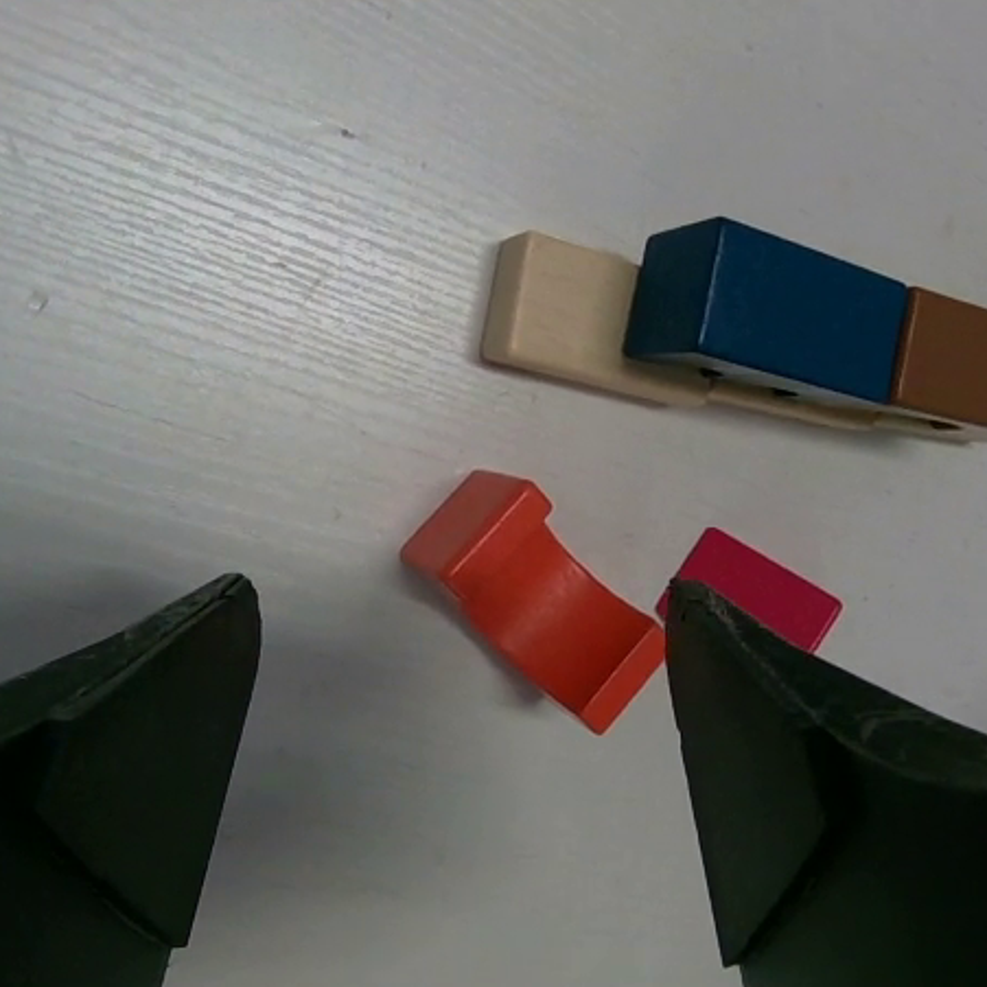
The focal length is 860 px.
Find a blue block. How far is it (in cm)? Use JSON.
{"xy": [736, 300], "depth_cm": 18.6}
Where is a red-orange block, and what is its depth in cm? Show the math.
Position in the image: (572, 635)
Endpoints: (447, 502), (642, 687)
Size in pixels = √((642 - 447)² + (687 - 502)²) = 269 px
Physical size ≈ 6.4 cm
Depth = focal length · physical size / size in pixels = 860 · 6.4 / 269 = 20.5 cm
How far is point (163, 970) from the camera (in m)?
0.109
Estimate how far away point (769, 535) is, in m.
0.255
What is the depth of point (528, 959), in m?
0.239
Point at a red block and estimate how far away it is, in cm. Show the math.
Position in the image: (771, 591)
Endpoints: (692, 551), (827, 628)
Size in pixels = √((827 - 692)² + (628 - 551)²) = 155 px
Physical size ≈ 4.1 cm
Depth = focal length · physical size / size in pixels = 860 · 4.1 / 155 = 22.7 cm
